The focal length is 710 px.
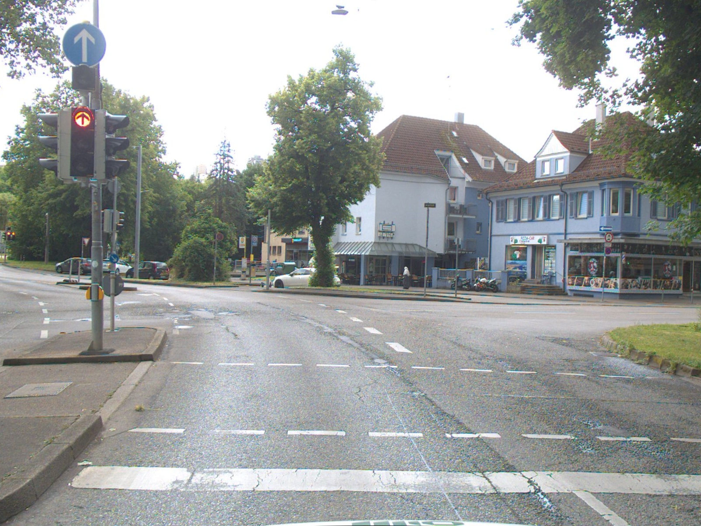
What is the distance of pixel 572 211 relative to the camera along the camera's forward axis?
154 ft

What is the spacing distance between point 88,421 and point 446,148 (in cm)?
5817

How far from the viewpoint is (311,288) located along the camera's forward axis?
121ft

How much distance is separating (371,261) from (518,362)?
50.2 m

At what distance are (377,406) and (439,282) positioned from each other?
45023 mm

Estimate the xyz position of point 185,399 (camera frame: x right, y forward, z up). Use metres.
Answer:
(-1.76, 7.61, -1.39)

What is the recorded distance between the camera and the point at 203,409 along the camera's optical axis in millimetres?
7133

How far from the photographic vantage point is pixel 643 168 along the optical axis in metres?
14.9

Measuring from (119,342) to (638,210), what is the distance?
127 feet

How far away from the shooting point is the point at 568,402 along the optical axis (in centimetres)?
800

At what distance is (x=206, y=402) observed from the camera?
24.7 feet

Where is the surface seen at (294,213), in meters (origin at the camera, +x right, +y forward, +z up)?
(-2.91, 36.96, 2.44)

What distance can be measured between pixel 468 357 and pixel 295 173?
27879mm

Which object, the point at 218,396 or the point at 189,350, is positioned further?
the point at 189,350

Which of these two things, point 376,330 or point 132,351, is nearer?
point 132,351

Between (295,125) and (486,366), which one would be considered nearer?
(486,366)

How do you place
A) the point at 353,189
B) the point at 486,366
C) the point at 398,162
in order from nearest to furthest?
the point at 486,366 < the point at 353,189 < the point at 398,162

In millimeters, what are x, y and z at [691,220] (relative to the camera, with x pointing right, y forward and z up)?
(6988, 14288, 827)

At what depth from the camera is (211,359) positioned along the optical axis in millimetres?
10760

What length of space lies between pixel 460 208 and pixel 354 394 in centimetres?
5344

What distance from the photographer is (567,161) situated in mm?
47744

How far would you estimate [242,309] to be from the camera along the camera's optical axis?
21262 mm

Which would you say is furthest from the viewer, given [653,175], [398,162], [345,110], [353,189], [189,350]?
[398,162]
